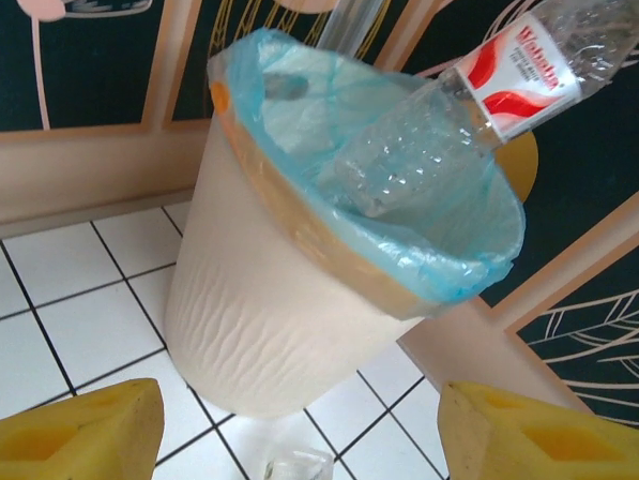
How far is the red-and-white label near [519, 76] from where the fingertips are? Around 24.1 cm.
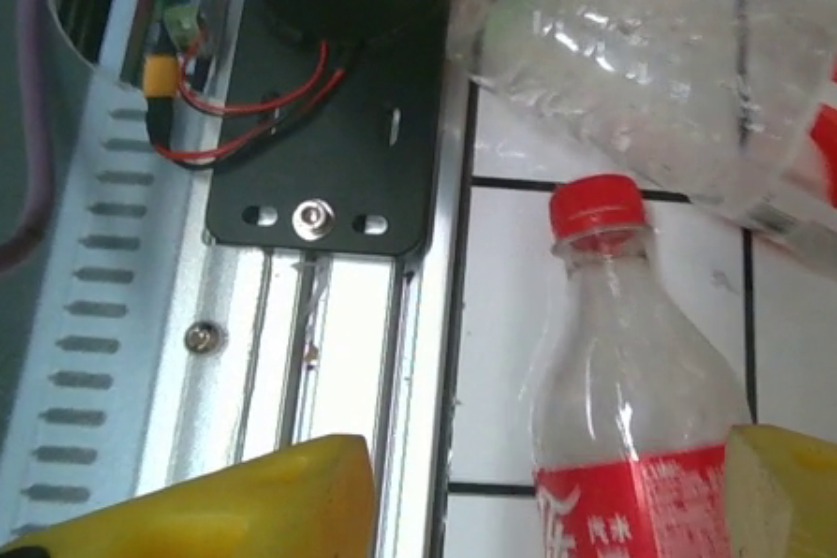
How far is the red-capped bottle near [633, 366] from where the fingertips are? Around 11.7 cm.
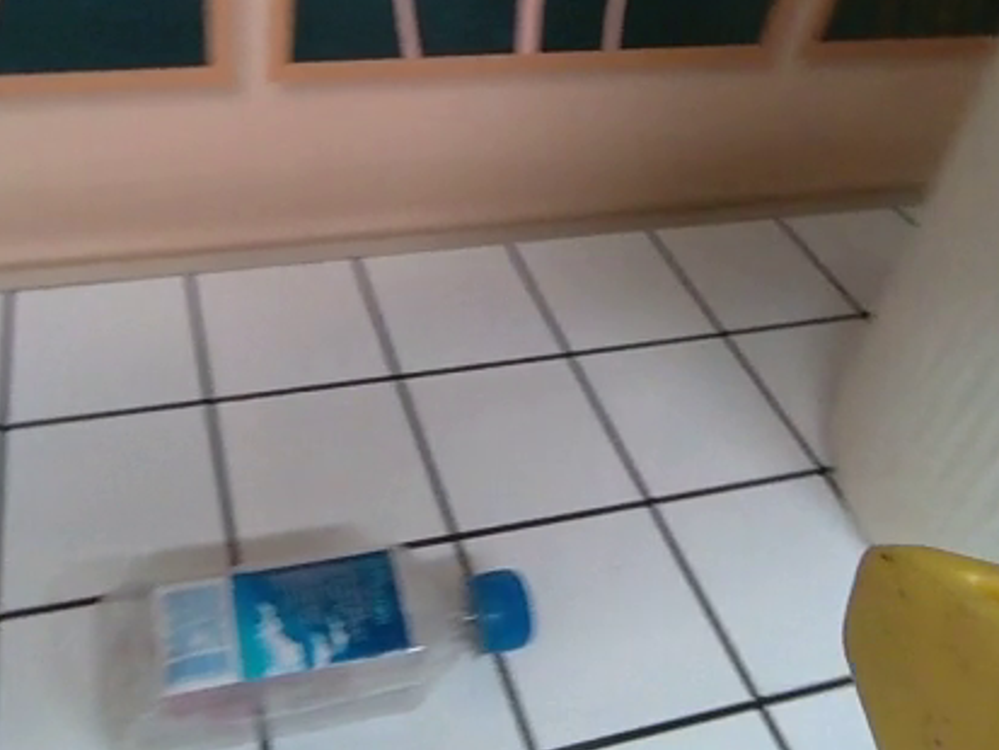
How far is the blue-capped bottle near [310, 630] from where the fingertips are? Around 26.8 cm.
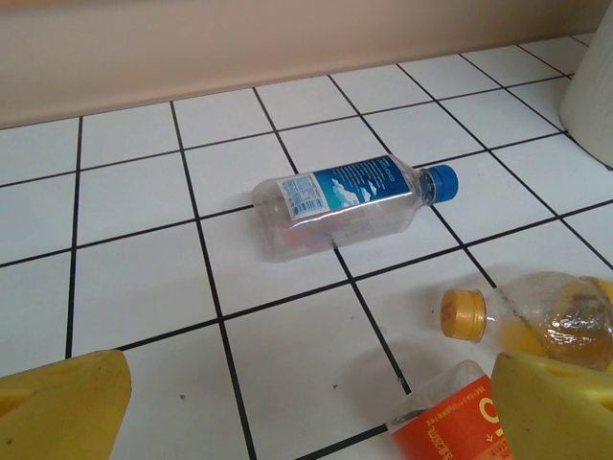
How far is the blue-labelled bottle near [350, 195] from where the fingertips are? Around 18.8 cm.
